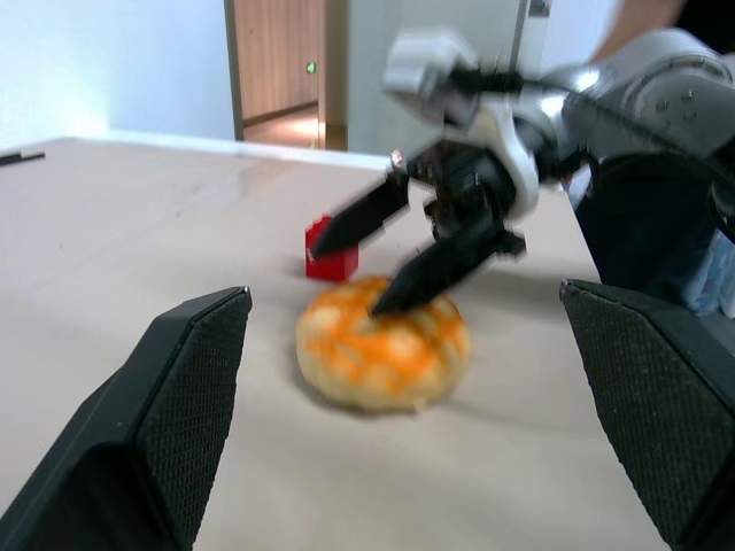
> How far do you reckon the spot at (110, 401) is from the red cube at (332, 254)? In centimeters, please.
22.7 centimetres
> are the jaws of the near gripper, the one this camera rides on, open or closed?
wide open
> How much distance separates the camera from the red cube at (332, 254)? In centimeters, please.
28.6 centimetres
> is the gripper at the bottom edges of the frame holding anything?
No, there's nothing between its jaws.
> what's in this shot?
A wrist view over a pale tabletop, with a second robot arm's dark gripper reaching over a round orange-and-cream item next to a small red block, and a doorway behind.
